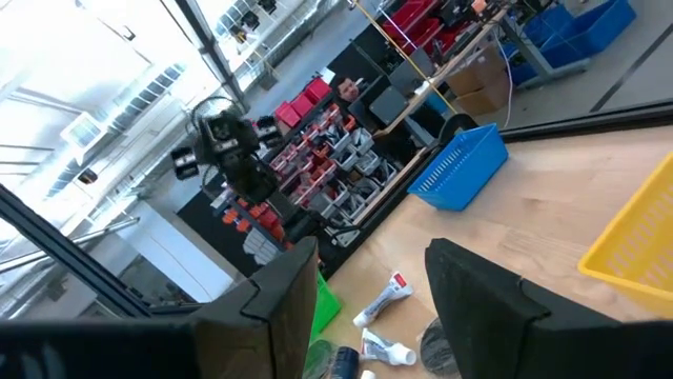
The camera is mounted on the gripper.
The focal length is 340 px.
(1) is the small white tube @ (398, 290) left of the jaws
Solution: no
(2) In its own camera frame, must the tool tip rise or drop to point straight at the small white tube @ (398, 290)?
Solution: down
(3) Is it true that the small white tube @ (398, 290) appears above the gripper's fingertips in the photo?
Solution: no
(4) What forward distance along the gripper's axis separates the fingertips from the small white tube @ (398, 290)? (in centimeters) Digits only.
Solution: 29.8
